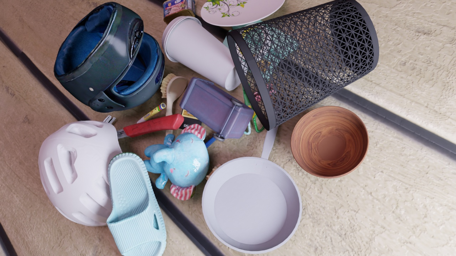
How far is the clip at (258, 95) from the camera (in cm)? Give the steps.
Opposite edges: (254, 97), (273, 87)
Actual size parallel to the image plane ≈ 5.1 cm
Size in the image = √((273 - 254)² + (97 - 87)²) = 21 px
Focal length ≈ 330 px
Depth = focal length × actual size / size in the image = 330 × 5.1 / 21 = 80.1 cm
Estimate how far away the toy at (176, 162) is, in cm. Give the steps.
Opposite edges: (188, 126), (188, 199)
Actual size parallel to the image plane ≈ 17.3 cm
Size in the image = 199 - 126 = 73 px
Depth = focal length × actual size / size in the image = 330 × 17.3 / 73 = 78.2 cm
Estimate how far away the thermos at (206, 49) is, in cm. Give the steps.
Opposite edges: (161, 38), (239, 78)
Actual size parallel to the image plane ≈ 22.9 cm
Size in the image = √((239 - 161)² + (78 - 38)²) = 88 px
Depth = focal length × actual size / size in the image = 330 × 22.9 / 88 = 85.9 cm
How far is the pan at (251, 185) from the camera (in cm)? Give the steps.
Opposite edges: (235, 158), (268, 251)
Actual size parallel to the image plane ≈ 21.4 cm
Size in the image = √((268 - 235)² + (251 - 158)²) = 99 px
Depth = focal length × actual size / size in the image = 330 × 21.4 / 99 = 71.3 cm
